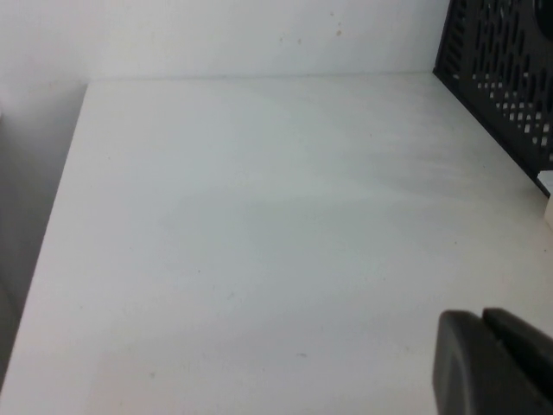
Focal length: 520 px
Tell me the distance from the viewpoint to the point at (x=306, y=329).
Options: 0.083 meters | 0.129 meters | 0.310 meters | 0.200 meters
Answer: 0.310 meters
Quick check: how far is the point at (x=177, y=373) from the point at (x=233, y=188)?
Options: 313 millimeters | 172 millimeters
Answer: 172 millimeters
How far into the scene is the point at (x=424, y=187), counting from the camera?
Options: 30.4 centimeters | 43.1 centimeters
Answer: 43.1 centimeters
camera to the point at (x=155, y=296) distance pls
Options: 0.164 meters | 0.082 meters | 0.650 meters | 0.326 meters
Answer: 0.326 meters
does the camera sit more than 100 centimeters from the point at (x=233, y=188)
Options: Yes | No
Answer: No
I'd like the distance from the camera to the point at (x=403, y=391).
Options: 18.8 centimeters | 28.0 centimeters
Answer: 28.0 centimeters
